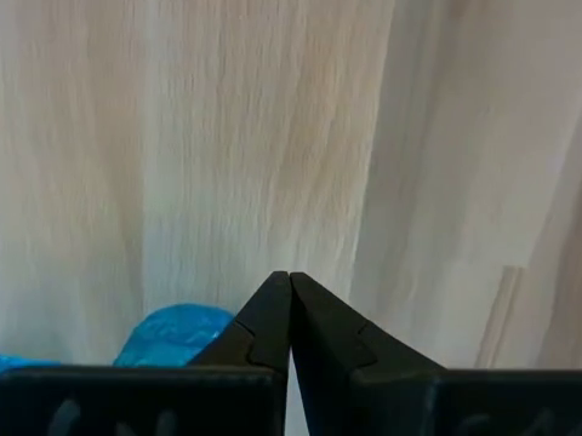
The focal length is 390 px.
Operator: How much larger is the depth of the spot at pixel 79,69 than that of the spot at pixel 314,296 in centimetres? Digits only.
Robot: 4.9
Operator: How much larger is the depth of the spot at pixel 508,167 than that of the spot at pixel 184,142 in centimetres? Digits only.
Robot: 5.1
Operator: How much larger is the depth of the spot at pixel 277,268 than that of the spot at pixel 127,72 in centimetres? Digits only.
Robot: 2.3
